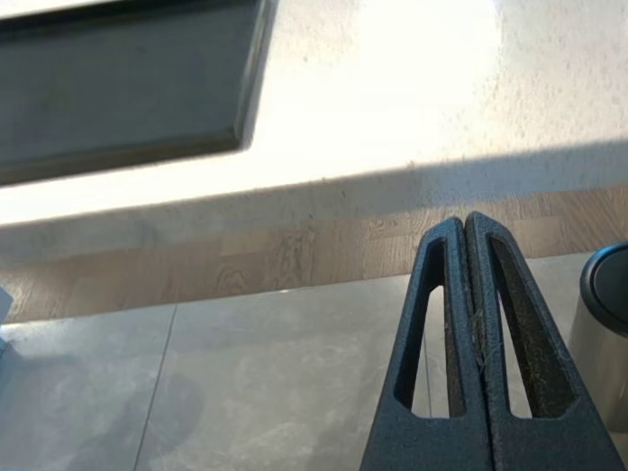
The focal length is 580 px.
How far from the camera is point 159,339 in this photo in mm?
1391

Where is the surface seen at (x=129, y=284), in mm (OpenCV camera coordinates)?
(-452, 125, 1546)

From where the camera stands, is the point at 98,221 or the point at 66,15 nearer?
the point at 98,221

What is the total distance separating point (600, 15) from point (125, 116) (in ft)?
1.20

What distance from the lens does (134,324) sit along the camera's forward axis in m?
1.44

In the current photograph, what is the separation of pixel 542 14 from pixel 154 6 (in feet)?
1.18

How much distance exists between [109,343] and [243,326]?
319 millimetres

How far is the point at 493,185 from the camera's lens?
1.159ft

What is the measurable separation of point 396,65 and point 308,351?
2.997ft

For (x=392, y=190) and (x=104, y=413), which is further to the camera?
(x=104, y=413)

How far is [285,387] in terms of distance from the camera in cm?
121.3

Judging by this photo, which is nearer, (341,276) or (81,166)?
(81,166)

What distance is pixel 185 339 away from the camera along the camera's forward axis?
1.37 m

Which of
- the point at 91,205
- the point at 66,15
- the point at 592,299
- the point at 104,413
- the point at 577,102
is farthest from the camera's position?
the point at 104,413

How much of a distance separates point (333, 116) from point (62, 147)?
0.634 feet

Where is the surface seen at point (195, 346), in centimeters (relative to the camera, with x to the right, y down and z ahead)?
(-25.7, 25.1, 135.1)

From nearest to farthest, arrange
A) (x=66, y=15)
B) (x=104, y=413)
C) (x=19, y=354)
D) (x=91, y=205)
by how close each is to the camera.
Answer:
(x=91, y=205), (x=66, y=15), (x=104, y=413), (x=19, y=354)

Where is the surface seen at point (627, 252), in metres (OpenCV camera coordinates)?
(0.513, 0.027, 0.871)

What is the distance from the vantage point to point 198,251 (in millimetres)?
1575

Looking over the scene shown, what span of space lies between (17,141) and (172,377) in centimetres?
92.9

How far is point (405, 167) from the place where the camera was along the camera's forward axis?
349 millimetres

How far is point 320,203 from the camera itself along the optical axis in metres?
0.38

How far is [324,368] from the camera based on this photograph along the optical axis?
3.995ft
